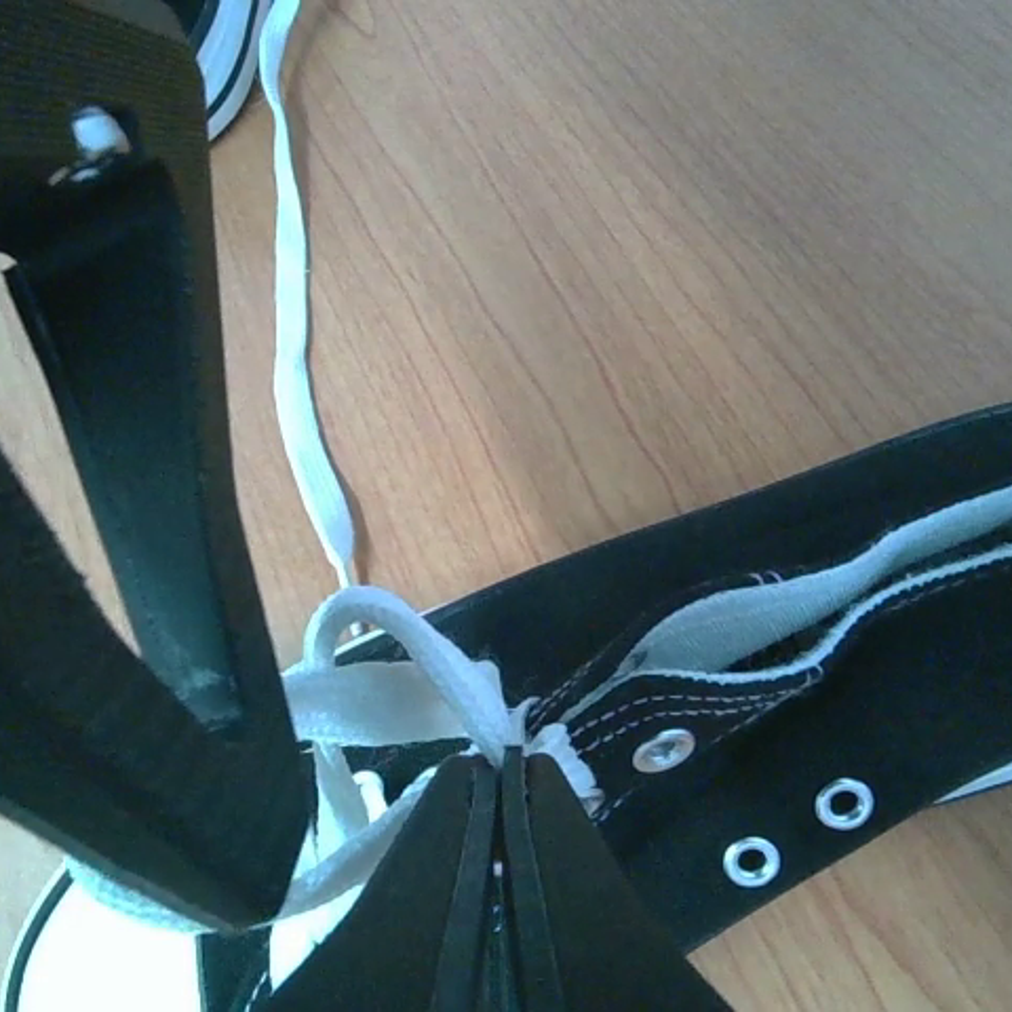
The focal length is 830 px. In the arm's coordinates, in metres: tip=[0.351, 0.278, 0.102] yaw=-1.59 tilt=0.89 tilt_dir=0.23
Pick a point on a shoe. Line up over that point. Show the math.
Shoe: pixel (222, 30)
Where the gripper would land: (497, 797)
Error right in the picture: about -0.119 m
Error up in the picture: about 0.250 m
Picture right, in the arm's axes = (cos(yaw), sin(yaw)) = (cos(-1.59), sin(-1.59)) = (-0.019, -1.000)
Picture up, in the arm's axes = (-sin(yaw), cos(yaw)) = (1.000, -0.019)
Move = error right * picture right + error up * picture up = -0.119 * (-0.019, -1.000) + 0.250 * (1.000, -0.019) = (0.252, 0.114) m
Goal = tip + move = (0.351, 0.278) + (0.252, 0.114) = (0.603, 0.392) m
Distance to move = sqrt(0.252^2 + 0.114^2) = 0.277 m
Lined up to begin with (within 0.02 m)? 0.277 >= 0.02, so no
